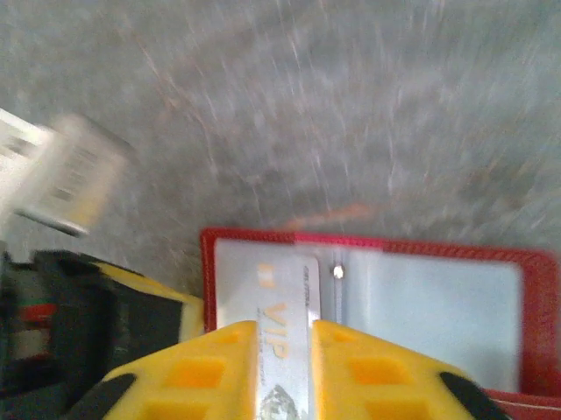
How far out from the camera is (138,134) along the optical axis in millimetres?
222

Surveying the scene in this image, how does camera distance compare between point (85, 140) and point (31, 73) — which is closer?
point (85, 140)

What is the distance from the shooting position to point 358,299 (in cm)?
14.7

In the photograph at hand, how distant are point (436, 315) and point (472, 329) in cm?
1.3

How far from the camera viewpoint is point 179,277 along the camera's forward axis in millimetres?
212

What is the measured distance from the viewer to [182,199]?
20.6 cm

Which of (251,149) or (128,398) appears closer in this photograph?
(128,398)

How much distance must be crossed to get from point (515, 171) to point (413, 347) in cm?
8.0

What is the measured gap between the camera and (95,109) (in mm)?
245

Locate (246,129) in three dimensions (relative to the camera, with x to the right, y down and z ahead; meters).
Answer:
(-0.019, -0.040, 0.179)

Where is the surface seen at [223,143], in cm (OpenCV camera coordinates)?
(-3.3, -3.5, 18.7)

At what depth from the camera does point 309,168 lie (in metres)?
0.162

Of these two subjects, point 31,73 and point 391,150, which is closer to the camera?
point 391,150

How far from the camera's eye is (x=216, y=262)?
19.0 cm

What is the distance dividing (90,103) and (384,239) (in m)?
0.228

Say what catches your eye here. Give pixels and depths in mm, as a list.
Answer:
- pale credit card (282, 302): 163 mm

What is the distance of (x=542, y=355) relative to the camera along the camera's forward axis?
4.74 inches
